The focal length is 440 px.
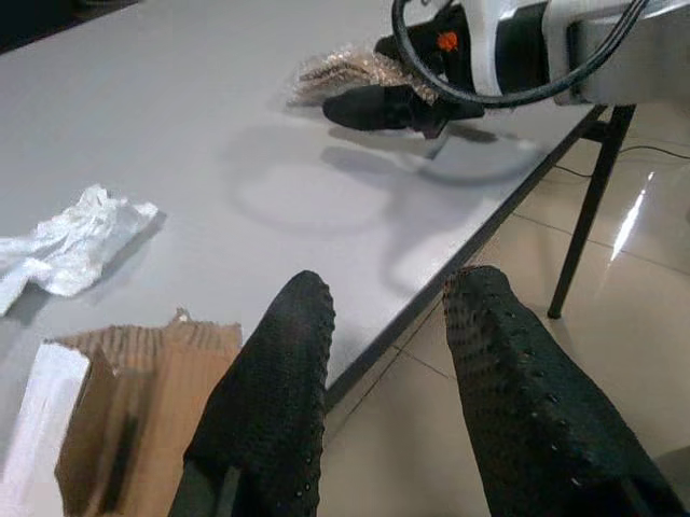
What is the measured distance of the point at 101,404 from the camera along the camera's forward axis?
13.9 centimetres

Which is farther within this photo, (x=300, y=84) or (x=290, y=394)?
(x=300, y=84)

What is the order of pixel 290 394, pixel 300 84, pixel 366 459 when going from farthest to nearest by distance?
pixel 366 459, pixel 300 84, pixel 290 394

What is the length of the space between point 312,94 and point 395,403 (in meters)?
0.68

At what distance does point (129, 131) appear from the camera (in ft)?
1.13

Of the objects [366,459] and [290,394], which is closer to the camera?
[290,394]

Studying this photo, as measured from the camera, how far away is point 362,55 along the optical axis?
29.3 cm

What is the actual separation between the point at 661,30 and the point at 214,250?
23.2cm

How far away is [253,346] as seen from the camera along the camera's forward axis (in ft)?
0.24

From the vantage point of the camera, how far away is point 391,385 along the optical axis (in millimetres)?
889

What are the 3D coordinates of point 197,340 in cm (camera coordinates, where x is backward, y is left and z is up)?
(-17.0, 5.9, -3.2)

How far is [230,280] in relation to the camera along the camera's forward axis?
0.21 metres

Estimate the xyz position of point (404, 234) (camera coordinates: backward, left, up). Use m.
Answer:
(-0.221, -0.029, 0.012)

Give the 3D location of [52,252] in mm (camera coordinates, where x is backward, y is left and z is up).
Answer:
(-223, 153, 3)

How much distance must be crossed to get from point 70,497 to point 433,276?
15.4 cm

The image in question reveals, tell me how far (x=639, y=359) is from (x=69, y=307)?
3.189 feet

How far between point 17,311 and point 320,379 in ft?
0.70

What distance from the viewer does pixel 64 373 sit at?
136 millimetres

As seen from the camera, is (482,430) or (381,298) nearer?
(482,430)

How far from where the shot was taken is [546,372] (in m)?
0.06

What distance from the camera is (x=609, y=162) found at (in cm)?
65.9

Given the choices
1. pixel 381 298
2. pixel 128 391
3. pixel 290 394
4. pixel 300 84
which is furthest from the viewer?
pixel 300 84

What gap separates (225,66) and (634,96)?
0.35 meters
